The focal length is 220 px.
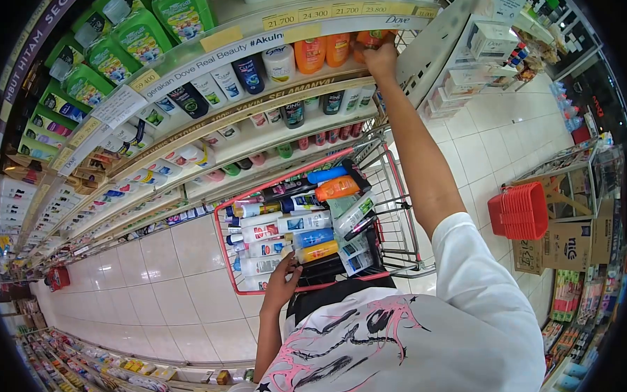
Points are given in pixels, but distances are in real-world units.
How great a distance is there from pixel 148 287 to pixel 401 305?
86.02 inches

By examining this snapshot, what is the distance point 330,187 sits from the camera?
70.1cm

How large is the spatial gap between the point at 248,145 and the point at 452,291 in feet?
2.381

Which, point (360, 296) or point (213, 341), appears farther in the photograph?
point (213, 341)

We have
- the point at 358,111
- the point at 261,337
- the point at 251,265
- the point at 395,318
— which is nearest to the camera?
the point at 395,318

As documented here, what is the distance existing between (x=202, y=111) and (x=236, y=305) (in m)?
1.443

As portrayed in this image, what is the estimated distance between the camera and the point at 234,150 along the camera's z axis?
2.388 feet

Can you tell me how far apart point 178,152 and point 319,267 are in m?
0.567

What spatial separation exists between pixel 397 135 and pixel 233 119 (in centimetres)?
36.6

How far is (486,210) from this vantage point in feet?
4.986

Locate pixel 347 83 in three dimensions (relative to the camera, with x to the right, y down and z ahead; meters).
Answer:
(0.083, -0.274, 0.469)

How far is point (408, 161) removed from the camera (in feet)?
1.046

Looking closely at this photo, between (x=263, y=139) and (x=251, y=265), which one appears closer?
(x=251, y=265)

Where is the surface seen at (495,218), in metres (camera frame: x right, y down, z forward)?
(1.747, 0.218, 1.508)

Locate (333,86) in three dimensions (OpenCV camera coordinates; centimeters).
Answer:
(4.9, -26.1, 46.5)

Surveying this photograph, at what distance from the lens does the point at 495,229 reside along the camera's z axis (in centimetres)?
147.8

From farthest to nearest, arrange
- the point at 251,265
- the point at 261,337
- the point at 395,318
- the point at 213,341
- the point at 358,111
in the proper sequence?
the point at 213,341, the point at 358,111, the point at 251,265, the point at 261,337, the point at 395,318

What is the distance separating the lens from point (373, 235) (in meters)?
0.671

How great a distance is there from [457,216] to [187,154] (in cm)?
66.7

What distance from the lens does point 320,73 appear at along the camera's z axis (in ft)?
1.488

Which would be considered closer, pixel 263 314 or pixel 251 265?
pixel 263 314

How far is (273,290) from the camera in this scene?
47.0 cm

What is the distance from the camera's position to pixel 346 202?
67.9 centimetres
